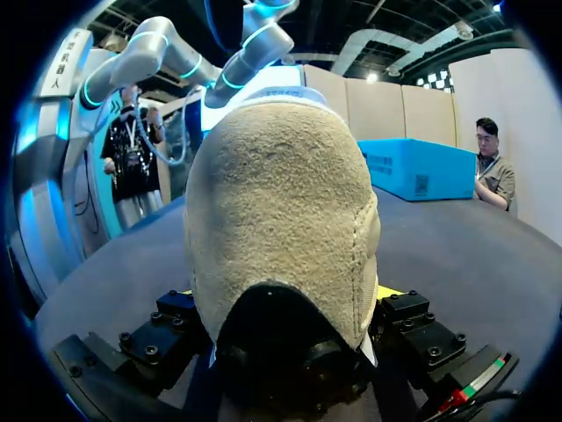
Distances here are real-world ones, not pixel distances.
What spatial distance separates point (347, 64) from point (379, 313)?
5.338 meters

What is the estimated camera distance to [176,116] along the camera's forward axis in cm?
189.3

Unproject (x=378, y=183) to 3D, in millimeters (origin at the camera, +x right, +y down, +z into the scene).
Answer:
(250, -96, 494)

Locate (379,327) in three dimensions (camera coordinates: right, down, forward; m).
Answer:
(0.041, 0.053, 0.070)

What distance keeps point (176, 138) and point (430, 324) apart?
281.2 centimetres

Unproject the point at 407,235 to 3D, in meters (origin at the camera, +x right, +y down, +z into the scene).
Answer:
(0.156, 0.026, 0.219)

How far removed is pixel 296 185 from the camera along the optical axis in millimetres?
54

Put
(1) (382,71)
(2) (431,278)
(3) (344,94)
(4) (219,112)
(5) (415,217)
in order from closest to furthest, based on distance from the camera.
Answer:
(2) (431,278) → (5) (415,217) → (4) (219,112) → (3) (344,94) → (1) (382,71)

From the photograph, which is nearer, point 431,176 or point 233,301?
point 233,301

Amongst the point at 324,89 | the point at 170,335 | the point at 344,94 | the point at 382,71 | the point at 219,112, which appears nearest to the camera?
the point at 170,335

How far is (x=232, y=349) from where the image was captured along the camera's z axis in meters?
0.048

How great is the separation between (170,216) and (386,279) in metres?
0.426

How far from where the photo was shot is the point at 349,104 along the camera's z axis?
196.3 centimetres

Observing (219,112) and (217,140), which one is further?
(219,112)

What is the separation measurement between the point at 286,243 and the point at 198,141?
2473 millimetres

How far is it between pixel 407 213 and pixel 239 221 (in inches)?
13.00

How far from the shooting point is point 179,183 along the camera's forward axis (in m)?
2.198

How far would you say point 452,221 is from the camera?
0.785 feet

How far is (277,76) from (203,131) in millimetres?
963

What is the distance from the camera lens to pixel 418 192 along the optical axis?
0.352 m

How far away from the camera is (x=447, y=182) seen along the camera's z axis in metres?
0.348

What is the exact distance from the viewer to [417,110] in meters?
1.781

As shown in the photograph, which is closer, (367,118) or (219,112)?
(219,112)
